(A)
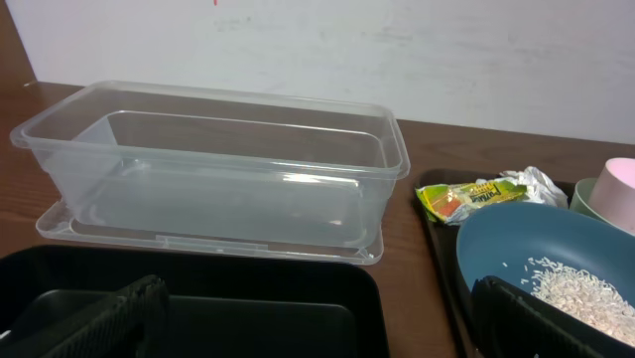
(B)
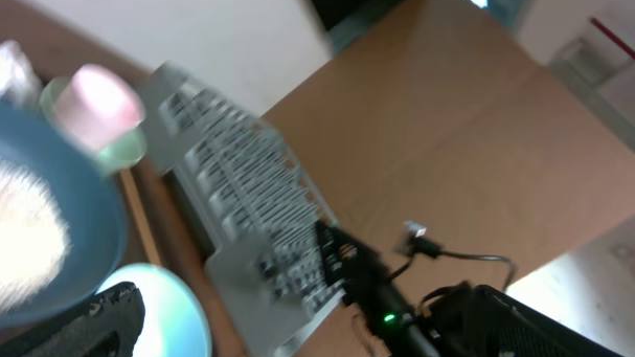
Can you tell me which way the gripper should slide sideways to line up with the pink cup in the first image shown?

Right

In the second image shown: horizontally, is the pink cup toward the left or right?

Left

